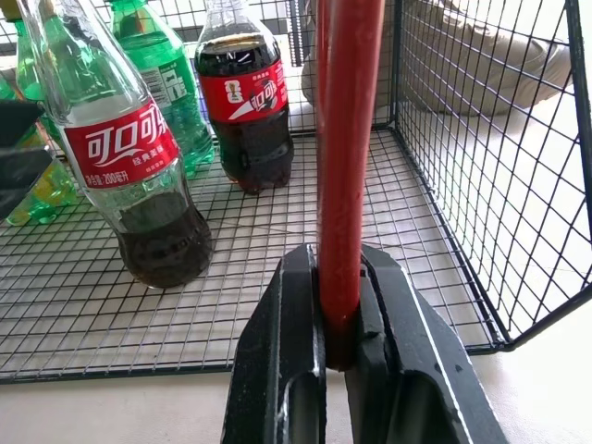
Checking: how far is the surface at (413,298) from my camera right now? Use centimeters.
6.8 cm

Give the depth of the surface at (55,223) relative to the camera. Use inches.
12.2 in

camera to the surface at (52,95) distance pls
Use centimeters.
17.9 cm

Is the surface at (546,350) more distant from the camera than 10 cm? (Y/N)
Y

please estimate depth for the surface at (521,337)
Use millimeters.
169 mm

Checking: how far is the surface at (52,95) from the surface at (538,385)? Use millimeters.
268 mm

